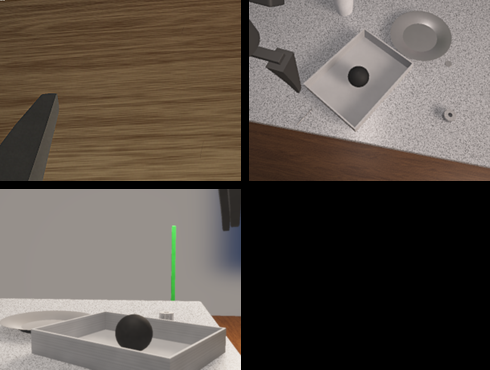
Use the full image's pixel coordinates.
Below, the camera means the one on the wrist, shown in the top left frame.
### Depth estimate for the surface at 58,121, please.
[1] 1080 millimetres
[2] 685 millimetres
2

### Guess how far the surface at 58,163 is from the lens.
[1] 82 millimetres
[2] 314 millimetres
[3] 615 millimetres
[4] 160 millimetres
3

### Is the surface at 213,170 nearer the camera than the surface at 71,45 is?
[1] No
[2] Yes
2

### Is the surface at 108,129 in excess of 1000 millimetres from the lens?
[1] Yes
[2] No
2

